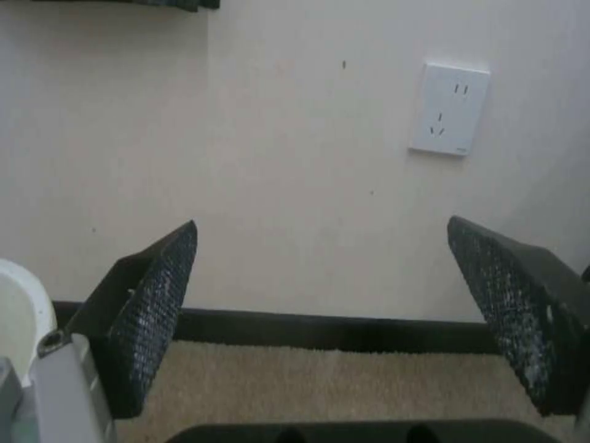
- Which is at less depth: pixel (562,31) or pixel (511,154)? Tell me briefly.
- Pixel (562,31) is closer to the camera.
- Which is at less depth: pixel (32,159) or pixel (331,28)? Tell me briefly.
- Pixel (331,28) is closer to the camera.
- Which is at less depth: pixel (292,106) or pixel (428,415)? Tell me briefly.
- Pixel (292,106) is closer to the camera.
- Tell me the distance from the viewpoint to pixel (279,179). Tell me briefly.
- Maybe 45.9cm.
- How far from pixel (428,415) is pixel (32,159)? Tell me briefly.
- I'd say 68.3cm.
